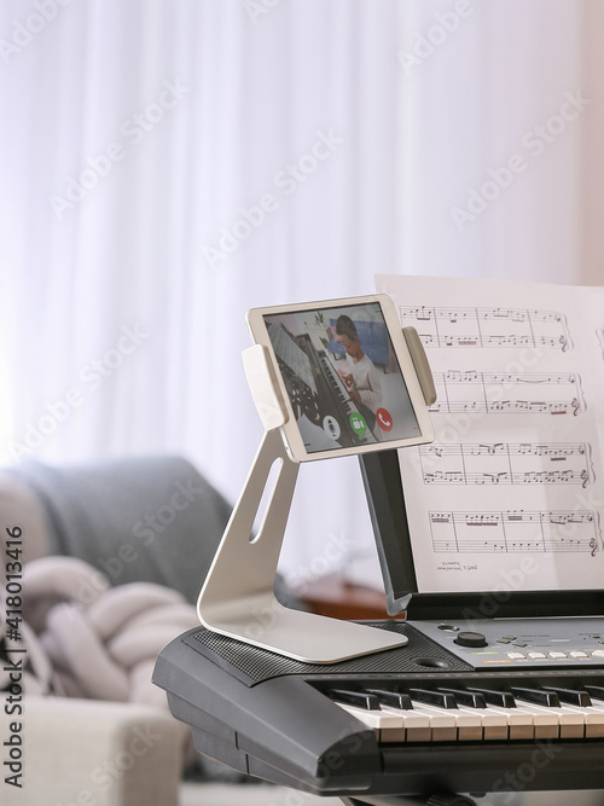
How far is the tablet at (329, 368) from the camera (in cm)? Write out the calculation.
Edge pixels: (258, 376), (424, 350)
True span ≈ 15.7 cm
Span in the image = sqrt((424 - 258)^2 + (376 - 350)^2) = 168 px
Focal length ≈ 3340 px
Depth = focal length * true span / span in the image = 3340 * 15.7 / 168 = 312.1 cm
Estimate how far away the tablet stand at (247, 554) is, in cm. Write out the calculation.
Edge pixels: (403, 329), (361, 656)
True span ≈ 30.9 cm
Span in the image = sqrt((403 - 361)^2 + (656 - 329)^2) = 330 px
Depth = focal length * true span / span in the image = 3340 * 30.9 / 330 = 312.7 cm
